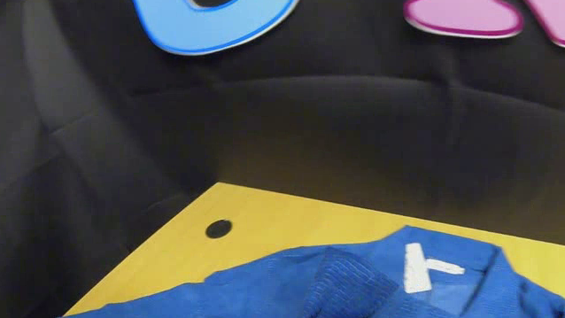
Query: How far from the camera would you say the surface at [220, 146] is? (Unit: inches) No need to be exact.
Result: 22 in
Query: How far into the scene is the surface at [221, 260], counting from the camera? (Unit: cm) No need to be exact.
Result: 43 cm
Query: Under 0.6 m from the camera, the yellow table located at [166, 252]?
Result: yes
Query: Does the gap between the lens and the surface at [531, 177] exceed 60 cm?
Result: no
